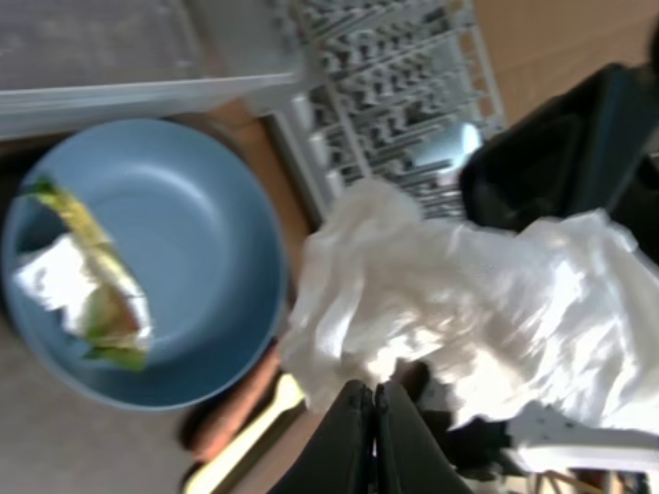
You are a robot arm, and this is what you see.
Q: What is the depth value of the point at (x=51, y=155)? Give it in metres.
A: 0.275 m
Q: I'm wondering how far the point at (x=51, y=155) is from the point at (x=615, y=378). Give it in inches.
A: 11.9 in
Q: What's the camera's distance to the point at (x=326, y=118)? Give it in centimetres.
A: 42.9 cm
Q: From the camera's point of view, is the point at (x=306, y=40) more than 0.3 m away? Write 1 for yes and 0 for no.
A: 1
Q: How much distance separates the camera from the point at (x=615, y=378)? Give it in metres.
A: 0.076 m
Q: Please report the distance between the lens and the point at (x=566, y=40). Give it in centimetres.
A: 76.0 cm
